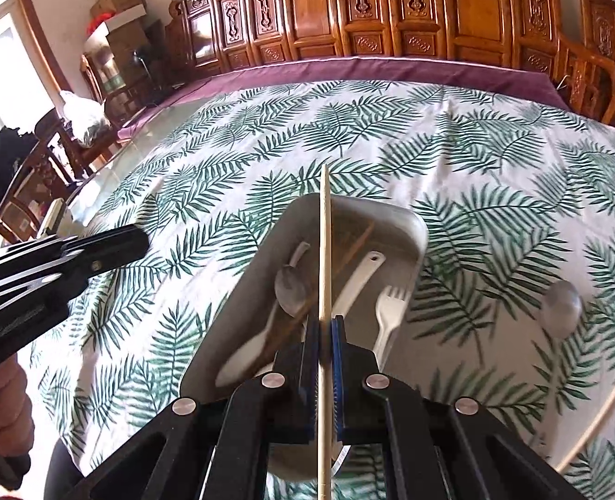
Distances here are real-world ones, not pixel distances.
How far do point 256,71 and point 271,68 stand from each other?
0.089 meters

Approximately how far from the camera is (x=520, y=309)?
189mm

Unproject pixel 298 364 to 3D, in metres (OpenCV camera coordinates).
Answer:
(-0.003, 0.038, 0.091)

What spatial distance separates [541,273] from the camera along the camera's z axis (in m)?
0.200

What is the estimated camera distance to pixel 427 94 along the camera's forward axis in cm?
43.3

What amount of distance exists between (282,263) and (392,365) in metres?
0.127

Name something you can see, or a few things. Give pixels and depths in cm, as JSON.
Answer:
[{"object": "fork", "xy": [391, 313], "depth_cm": 20.0}, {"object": "tray", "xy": [415, 225], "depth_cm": 21.0}, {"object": "chopstick", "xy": [325, 294], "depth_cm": 13.0}, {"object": "white cloth", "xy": [489, 164], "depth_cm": 29.6}, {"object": "spoon", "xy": [561, 308], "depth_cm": 16.5}, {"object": "tablecloth", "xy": [512, 150], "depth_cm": 30.0}]

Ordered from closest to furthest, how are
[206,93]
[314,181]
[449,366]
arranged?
[449,366] < [314,181] < [206,93]

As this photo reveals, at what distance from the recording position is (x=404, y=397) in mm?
70

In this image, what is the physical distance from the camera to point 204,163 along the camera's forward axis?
0.456m

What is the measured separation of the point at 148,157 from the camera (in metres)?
0.567

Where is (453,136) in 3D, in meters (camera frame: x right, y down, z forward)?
(0.204, -0.162, 0.343)

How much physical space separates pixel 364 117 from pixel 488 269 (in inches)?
12.32

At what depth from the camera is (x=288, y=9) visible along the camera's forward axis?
3.191ft

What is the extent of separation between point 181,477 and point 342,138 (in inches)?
16.38

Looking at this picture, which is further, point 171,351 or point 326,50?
point 326,50

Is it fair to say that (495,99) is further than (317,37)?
No

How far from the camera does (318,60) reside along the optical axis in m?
1.029
